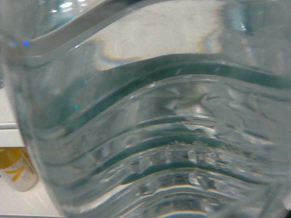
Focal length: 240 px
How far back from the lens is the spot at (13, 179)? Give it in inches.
22.2 inches

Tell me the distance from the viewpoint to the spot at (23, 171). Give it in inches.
22.6 inches

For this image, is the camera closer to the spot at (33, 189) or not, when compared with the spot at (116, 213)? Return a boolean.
False

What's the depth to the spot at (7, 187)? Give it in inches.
24.8 inches

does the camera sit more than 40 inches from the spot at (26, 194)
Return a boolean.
False

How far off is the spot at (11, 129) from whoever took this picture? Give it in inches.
13.4 inches

